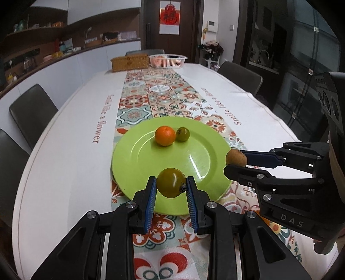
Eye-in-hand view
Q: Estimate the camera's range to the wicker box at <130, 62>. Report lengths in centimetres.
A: Roughly 71.8cm.
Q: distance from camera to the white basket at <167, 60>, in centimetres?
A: Estimated at 71.7cm.
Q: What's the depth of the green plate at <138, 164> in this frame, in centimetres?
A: It's about 22.6cm away.
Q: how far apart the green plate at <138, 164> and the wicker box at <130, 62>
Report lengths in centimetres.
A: roughly 79.4cm
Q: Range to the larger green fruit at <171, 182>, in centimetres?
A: Approximately 10.8cm.
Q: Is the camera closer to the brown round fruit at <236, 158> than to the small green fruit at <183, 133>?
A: yes
